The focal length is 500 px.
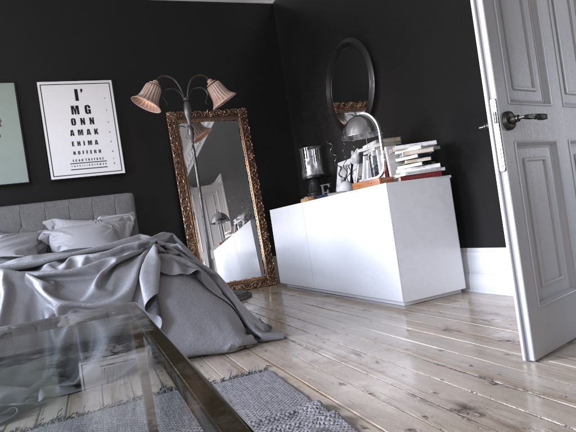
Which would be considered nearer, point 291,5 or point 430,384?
point 430,384

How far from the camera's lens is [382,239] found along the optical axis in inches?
142

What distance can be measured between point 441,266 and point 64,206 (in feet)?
12.6

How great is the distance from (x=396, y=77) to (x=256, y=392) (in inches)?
121

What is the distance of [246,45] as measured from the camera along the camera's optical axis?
20.5ft

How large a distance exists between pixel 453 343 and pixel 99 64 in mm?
4900

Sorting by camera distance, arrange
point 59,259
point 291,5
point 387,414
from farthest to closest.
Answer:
point 291,5 → point 59,259 → point 387,414

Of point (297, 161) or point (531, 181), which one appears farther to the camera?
point (297, 161)

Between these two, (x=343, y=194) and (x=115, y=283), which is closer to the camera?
(x=115, y=283)

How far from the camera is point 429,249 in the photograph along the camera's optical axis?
3.57 meters

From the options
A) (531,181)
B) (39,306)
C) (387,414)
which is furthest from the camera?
(39,306)

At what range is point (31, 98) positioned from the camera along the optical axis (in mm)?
5315

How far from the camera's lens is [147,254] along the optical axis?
3.11 metres

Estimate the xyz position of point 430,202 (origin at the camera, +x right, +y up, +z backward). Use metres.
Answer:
(1.03, 0.17, -3.59)

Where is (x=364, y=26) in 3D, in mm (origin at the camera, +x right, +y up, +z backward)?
(701, 1838, -4588)

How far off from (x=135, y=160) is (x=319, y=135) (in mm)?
2117

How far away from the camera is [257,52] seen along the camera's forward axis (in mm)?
6297

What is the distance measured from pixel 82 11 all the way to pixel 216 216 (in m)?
2.71

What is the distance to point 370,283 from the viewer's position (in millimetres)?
3831

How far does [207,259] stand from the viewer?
18.9 feet

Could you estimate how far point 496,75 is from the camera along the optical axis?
6.65 feet

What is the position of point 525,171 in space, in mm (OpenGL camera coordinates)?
(1015, 232, -2135)

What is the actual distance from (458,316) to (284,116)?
405cm
